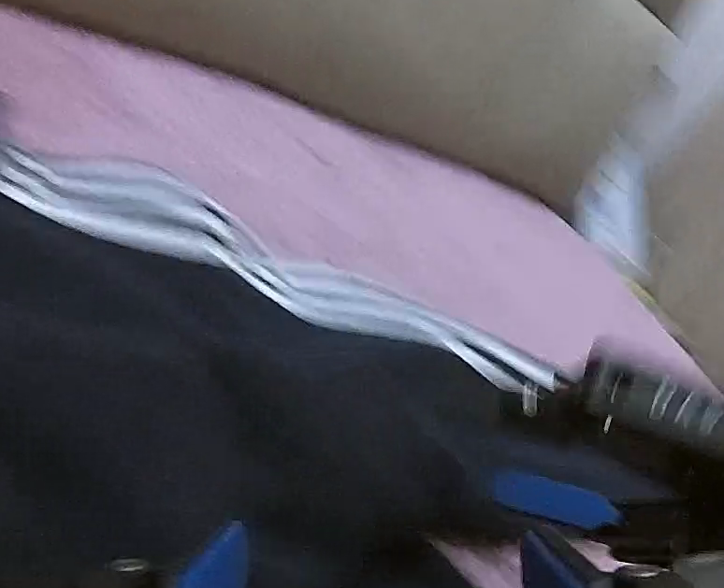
Which lies at a shorter distance from the camera: the point at (x=500, y=342) or the point at (x=627, y=333)? -> the point at (x=500, y=342)
what is distance of the point at (x=205, y=107) to the camera -> 21.9 in
Find the pink bed cover. Give the pixel, then the depth in inches. -> (x=315, y=152), 24.2 in
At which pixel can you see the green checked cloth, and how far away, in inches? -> no green checked cloth visible
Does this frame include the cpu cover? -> nope
